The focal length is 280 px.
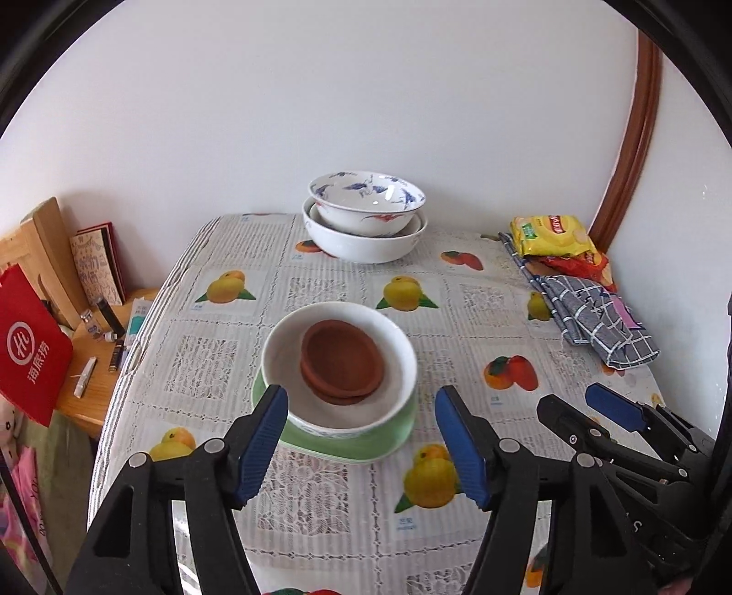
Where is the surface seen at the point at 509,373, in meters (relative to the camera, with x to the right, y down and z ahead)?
(0.187, 0.068, 0.316)

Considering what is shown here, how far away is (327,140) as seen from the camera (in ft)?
1.414

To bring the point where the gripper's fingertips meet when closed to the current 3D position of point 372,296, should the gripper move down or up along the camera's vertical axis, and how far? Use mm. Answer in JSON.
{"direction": "up", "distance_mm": 64}

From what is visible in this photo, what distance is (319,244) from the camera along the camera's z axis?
39.3 centimetres

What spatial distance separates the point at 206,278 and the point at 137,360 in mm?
159

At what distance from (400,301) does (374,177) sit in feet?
0.822

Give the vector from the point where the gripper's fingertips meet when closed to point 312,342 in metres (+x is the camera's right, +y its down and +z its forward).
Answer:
(-0.040, -0.016, 0.096)

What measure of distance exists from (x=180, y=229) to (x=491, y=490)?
66.6cm

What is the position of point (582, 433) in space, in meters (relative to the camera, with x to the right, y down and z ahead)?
(0.113, 0.059, 0.102)

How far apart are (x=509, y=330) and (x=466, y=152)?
356mm

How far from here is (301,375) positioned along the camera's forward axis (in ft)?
0.720

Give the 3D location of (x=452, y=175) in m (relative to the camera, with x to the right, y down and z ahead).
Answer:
(0.182, -0.287, 0.491)

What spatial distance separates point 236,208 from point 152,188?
0.688ft

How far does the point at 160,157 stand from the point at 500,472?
0.661m

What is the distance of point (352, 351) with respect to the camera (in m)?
0.243

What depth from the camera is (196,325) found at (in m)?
0.309

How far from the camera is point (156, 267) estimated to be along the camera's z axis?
1.830ft

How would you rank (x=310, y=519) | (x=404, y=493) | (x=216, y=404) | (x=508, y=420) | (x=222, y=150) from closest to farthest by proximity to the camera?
1. (x=310, y=519)
2. (x=404, y=493)
3. (x=216, y=404)
4. (x=508, y=420)
5. (x=222, y=150)

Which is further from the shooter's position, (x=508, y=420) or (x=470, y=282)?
(x=470, y=282)

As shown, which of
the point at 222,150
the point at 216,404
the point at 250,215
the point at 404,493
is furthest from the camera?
the point at 250,215

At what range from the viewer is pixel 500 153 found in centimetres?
45.4

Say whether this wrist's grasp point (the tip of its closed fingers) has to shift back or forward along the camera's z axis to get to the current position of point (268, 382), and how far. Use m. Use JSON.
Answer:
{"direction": "forward", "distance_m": 0.066}

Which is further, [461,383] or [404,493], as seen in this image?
[461,383]

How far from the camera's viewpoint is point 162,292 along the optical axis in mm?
341

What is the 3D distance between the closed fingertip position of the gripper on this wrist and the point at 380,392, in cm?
9.9

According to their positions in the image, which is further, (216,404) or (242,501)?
(216,404)

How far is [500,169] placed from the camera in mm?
481
